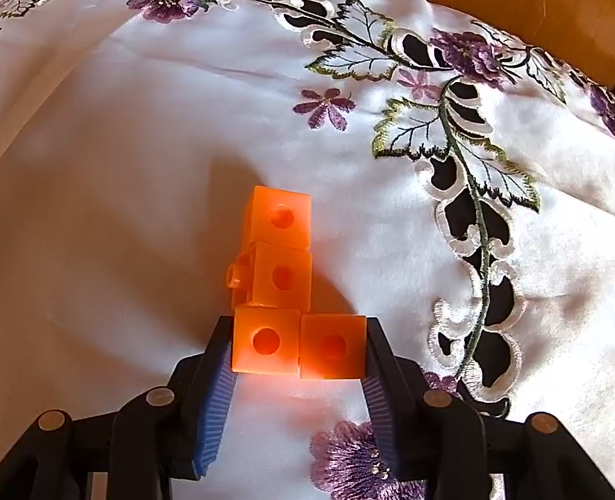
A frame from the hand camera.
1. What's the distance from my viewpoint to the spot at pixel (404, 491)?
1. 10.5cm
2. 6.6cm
1
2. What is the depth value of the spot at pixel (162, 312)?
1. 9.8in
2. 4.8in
2
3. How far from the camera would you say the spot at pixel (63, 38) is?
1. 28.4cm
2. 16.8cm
2
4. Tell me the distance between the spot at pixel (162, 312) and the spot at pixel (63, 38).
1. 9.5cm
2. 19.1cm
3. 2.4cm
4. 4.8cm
2
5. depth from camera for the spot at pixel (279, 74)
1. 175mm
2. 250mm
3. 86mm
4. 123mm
1
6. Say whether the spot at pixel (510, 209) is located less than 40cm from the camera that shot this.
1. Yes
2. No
1
